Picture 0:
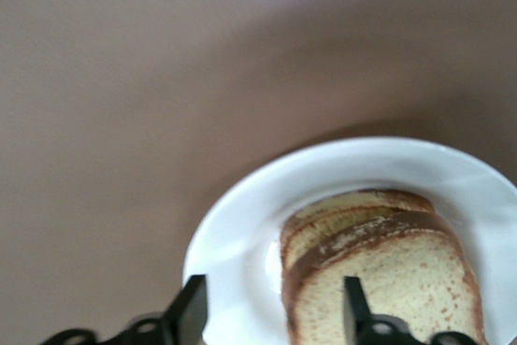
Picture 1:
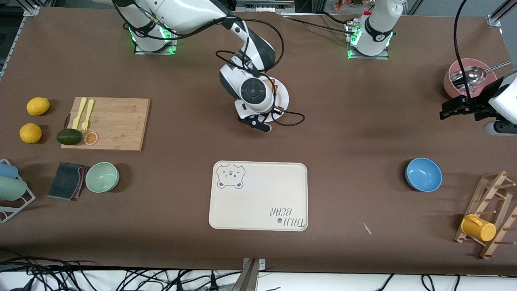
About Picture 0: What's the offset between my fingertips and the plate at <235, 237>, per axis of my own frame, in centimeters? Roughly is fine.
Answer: It needs 3 cm to the left, 1 cm up and 7 cm forward.
